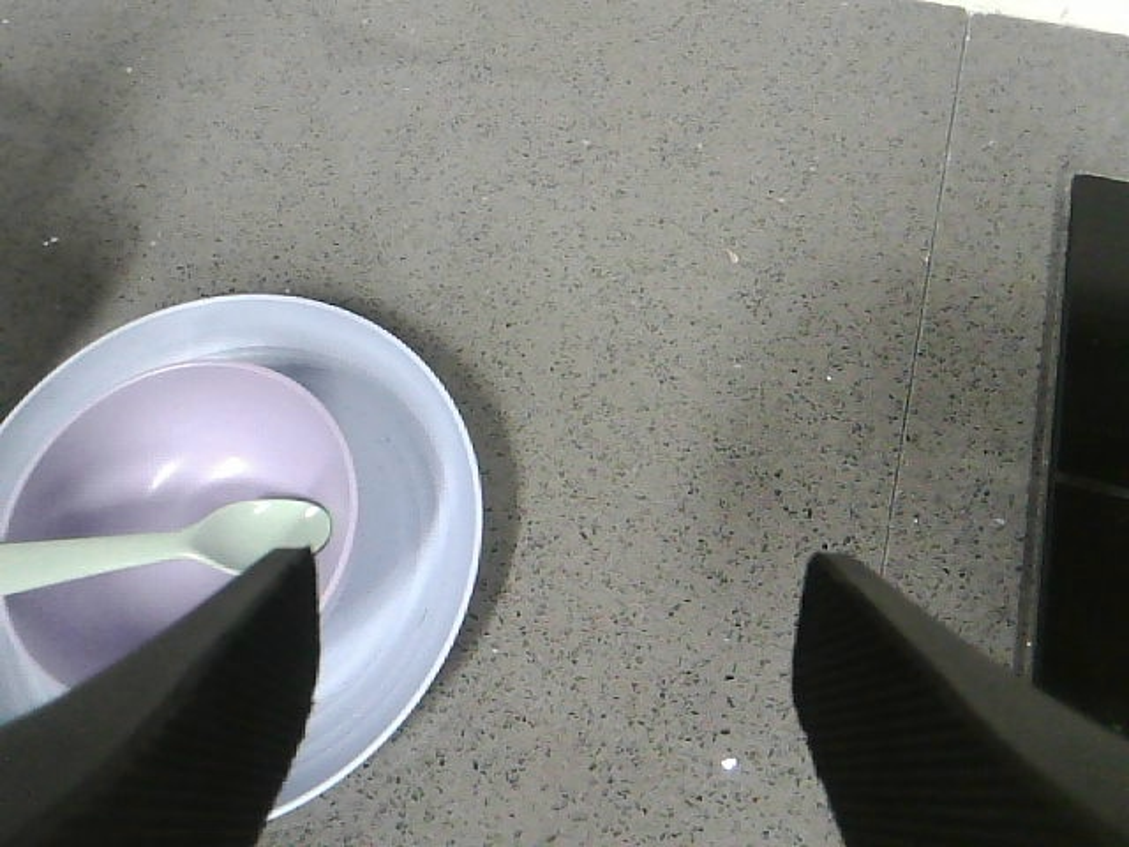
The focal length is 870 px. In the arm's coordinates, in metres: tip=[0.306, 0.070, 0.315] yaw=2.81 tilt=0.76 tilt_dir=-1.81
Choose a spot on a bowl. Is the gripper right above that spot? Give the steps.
Bowl: at (186, 440)
Spot straight below the gripper: (604, 703)
Error right in the image ≈ -0.181 m
Error up in the image ≈ 0.106 m
Image right, in the arm's axes = (cos(yaw), sin(yaw)) = (cos(2.81), sin(2.81)) = (-0.946, 0.326)
Image up, in the arm's axes = (-sin(yaw), cos(yaw)) = (-0.326, -0.946)
Move = error right × image right + error up × image up = -0.181 × (-0.946, 0.326) + 0.106 × (-0.326, -0.946) = (0.137, -0.159) m
New position = tip + move = (0.306, 0.070) + (0.137, -0.159) = (0.443, -0.089) m
Distance to move = √(0.137² + (-0.159)²) = 0.210 m
Lined up (within 0.02 m)? 0.210 ≥ 0.02, so no
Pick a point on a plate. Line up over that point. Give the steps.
Plate: at (394, 613)
Spot straight below the gripper: (604, 703)
Error right in the image ≈ -0.087 m
Error up in the image ≈ 0.035 m
Image right, in the arm's axes = (cos(yaw), sin(yaw)) = (cos(2.81), sin(2.81)) = (-0.946, 0.326)
Image up, in the arm's axes = (-sin(yaw), cos(yaw)) = (-0.326, -0.946)
Move = error right × image right + error up × image up = -0.087 × (-0.946, 0.326) + 0.035 × (-0.326, -0.946) = (0.071, -0.061) m
New position = tip + move = (0.306, 0.070) + (0.071, -0.061) = (0.377, 0.009) m
Distance to move = √(0.071² + (-0.061)²) = 0.094 m
Already lined up (within 0.02 m)? 0.094 ≥ 0.02, so no
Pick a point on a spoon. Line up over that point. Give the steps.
Spoon: at (240, 530)
Spot straight below the gripper: (604, 703)
Error right in the image ≈ -0.149 m
Error up in the image ≈ 0.065 m
Image right, in the arm's axes = (cos(yaw), sin(yaw)) = (cos(2.81), sin(2.81)) = (-0.946, 0.326)
Image up, in the arm's axes = (-sin(yaw), cos(yaw)) = (-0.326, -0.946)
Move = error right × image right + error up × image up = -0.149 × (-0.946, 0.326) + 0.065 × (-0.326, -0.946) = (0.120, -0.110) m
New position = tip + move = (0.306, 0.070) + (0.120, -0.110) = (0.426, -0.040) m
Distance to move = √(0.120² + (-0.110)²) = 0.163 m
Already lined up (within 0.02 m)? 0.163 ≥ 0.02, so no
